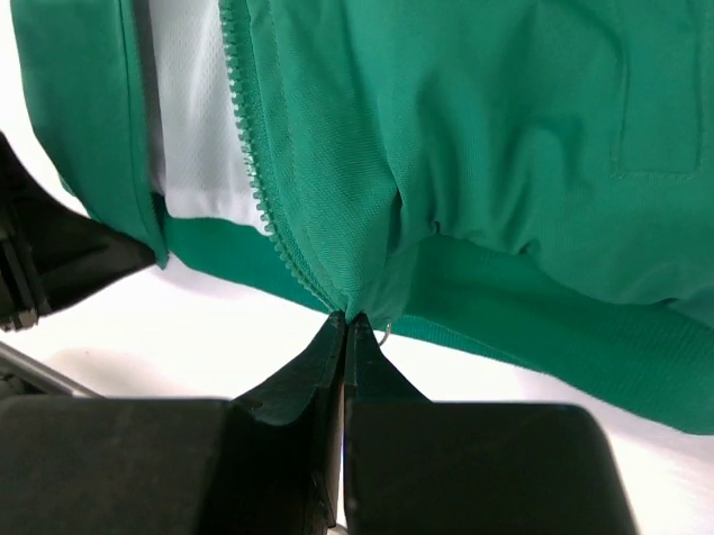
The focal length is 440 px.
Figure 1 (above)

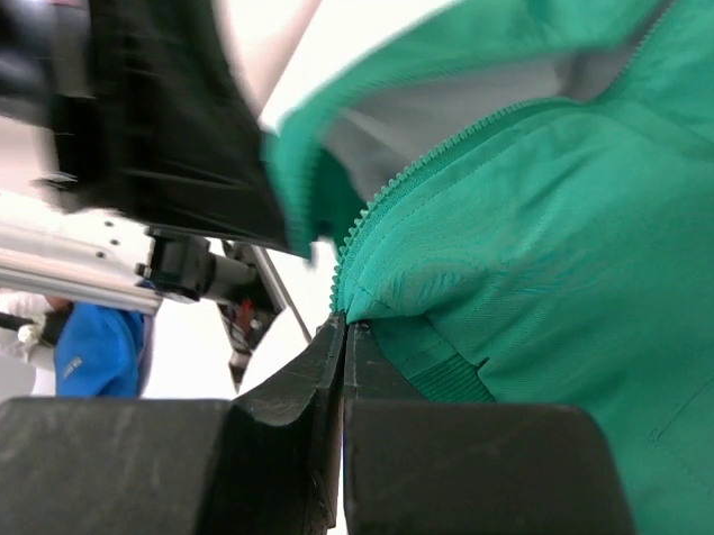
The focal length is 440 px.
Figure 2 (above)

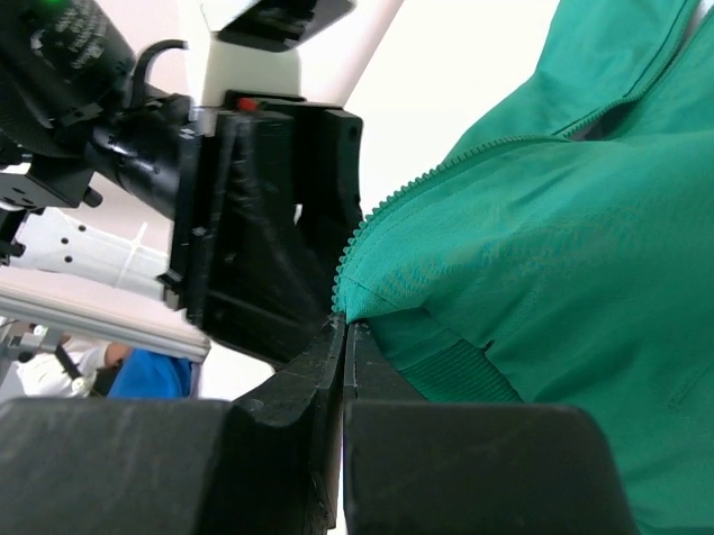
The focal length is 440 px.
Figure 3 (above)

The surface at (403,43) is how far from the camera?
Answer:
About 69.9 cm
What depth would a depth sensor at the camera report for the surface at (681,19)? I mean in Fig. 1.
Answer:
About 12.6 cm
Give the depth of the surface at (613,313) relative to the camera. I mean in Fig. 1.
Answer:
About 15.6 cm
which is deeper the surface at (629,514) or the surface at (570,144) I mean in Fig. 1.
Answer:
The surface at (570,144)
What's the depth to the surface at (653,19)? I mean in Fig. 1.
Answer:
About 12.9 cm
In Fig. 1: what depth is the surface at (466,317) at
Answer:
About 17.6 cm
